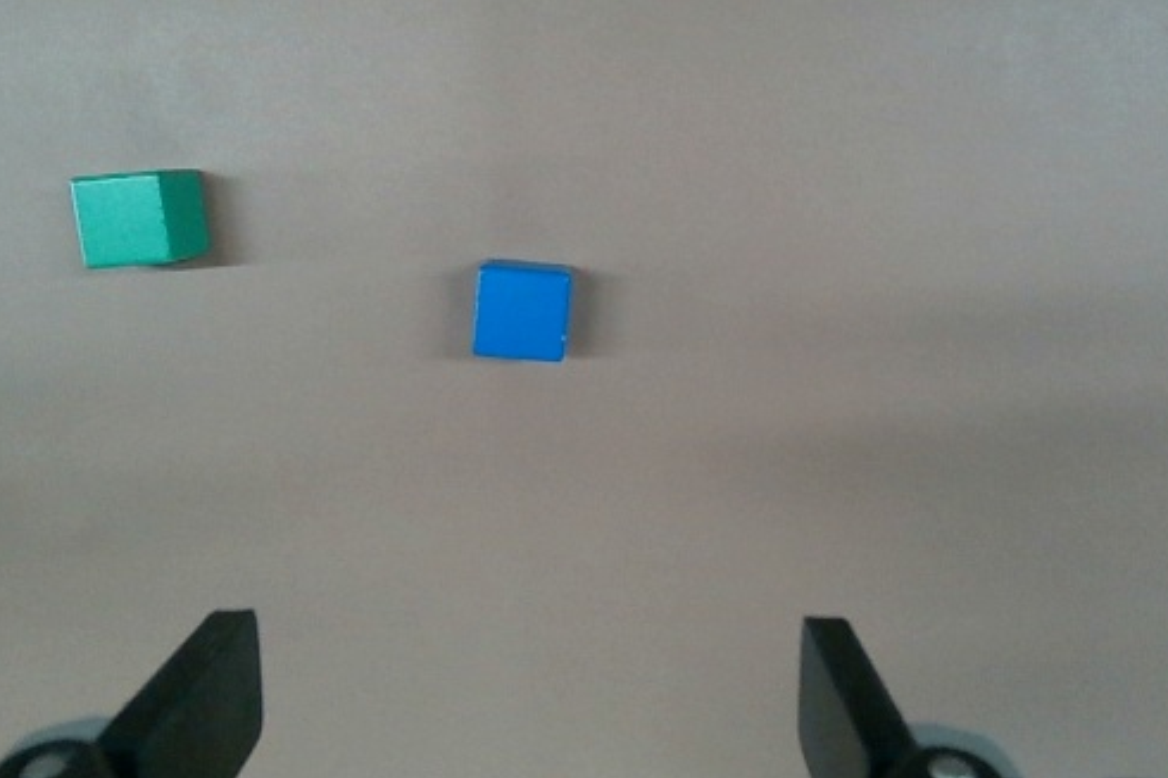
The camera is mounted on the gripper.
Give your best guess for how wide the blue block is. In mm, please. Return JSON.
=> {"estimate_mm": 52}
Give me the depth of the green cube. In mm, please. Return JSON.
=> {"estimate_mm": 495}
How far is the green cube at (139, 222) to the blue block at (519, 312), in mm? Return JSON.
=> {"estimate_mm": 212}
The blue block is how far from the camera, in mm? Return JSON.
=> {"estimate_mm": 498}
